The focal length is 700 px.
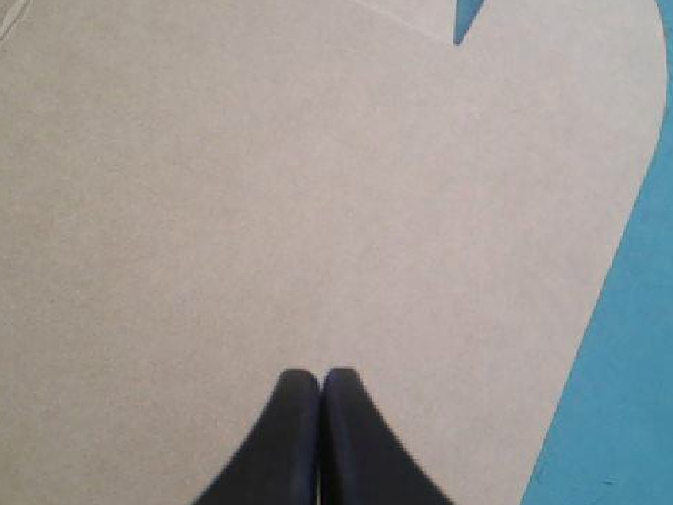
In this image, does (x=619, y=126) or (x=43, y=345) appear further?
(x=619, y=126)

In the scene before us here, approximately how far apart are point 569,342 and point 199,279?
157 mm

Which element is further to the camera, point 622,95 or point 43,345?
point 622,95

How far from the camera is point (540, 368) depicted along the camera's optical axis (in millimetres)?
299

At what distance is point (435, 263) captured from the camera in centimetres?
30.5

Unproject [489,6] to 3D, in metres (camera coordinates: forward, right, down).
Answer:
(0.344, 0.074, -0.119)

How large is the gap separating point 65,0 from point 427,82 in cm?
17.0

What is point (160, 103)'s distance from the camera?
1.010ft

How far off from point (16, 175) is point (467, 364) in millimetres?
203

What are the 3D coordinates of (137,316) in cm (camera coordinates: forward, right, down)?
(28.1, -8.0, 2.6)

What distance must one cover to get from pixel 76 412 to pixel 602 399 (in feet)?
0.69

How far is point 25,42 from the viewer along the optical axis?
0.31m

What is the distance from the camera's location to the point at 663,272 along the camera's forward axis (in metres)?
0.32

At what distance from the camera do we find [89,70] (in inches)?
12.10

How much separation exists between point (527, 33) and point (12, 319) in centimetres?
26.5

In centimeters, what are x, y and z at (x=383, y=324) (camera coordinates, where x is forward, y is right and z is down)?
(29.4, 1.9, 3.0)

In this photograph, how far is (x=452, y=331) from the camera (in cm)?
29.8

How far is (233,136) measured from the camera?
308 millimetres

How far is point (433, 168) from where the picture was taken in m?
0.32
